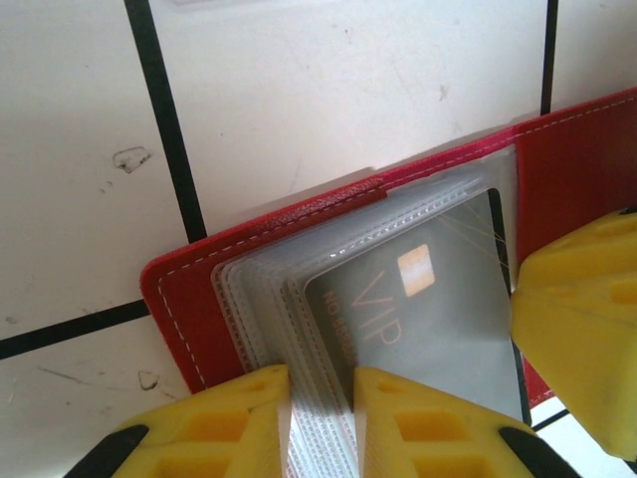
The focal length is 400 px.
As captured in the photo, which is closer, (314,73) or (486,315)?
(314,73)

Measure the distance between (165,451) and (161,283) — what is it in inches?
1.29

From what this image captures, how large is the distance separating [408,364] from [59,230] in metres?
0.08

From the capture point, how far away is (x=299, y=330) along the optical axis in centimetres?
8.6

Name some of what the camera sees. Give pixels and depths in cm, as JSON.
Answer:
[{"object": "grey credit card", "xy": [428, 310], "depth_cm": 9.7}]

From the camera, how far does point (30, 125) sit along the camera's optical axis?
66 millimetres

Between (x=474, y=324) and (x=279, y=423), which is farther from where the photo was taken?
(x=474, y=324)

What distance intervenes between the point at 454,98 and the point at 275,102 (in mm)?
46

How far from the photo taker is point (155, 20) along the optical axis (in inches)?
2.71

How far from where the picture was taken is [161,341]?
86 mm

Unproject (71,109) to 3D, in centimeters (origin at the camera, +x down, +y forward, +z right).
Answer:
(-2.3, 6.8, -4.3)

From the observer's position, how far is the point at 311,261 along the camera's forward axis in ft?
0.27

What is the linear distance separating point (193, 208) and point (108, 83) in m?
0.03

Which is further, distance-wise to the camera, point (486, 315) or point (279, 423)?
point (486, 315)

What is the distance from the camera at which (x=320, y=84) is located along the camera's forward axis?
0.08 metres

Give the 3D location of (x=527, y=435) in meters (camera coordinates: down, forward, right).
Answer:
(0.030, 0.061, 0.033)

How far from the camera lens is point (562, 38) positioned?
0.10m

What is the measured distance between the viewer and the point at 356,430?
9.0cm
